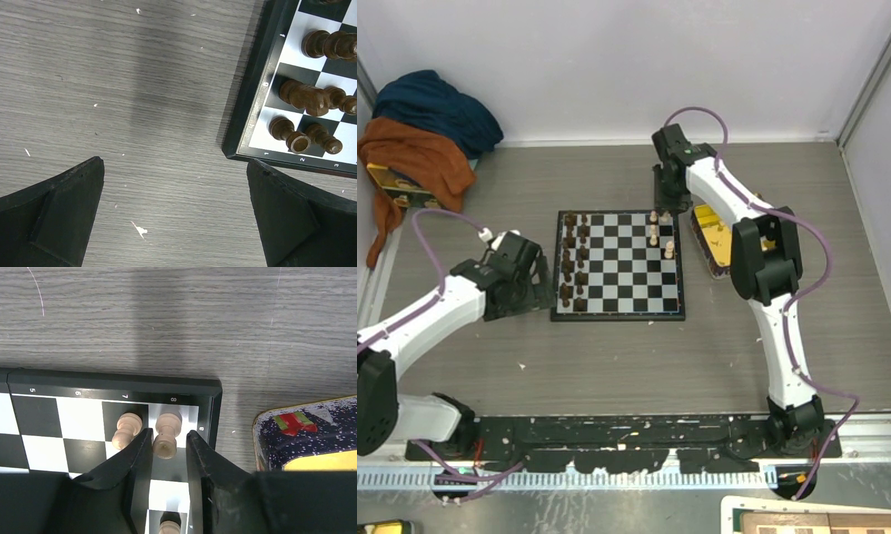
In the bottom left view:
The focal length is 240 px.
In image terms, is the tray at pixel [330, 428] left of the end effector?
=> No.
